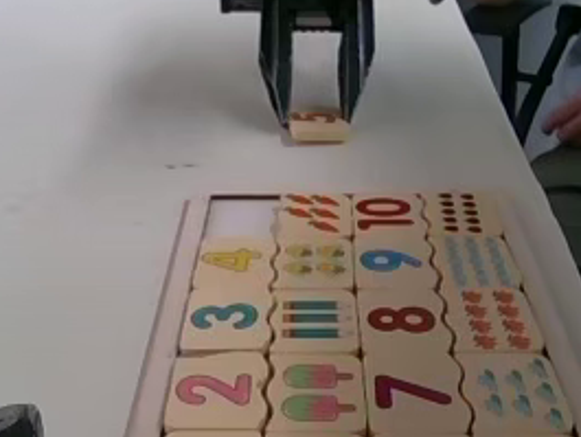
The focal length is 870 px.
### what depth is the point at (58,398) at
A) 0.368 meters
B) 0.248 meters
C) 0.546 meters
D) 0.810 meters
B

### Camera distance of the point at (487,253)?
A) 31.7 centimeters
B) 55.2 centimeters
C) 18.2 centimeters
A

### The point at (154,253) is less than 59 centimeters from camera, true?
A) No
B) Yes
B

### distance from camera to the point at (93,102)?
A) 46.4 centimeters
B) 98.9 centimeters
A

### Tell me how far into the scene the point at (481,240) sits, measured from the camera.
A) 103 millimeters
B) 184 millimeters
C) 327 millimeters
C

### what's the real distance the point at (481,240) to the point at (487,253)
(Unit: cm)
1.1 centimeters

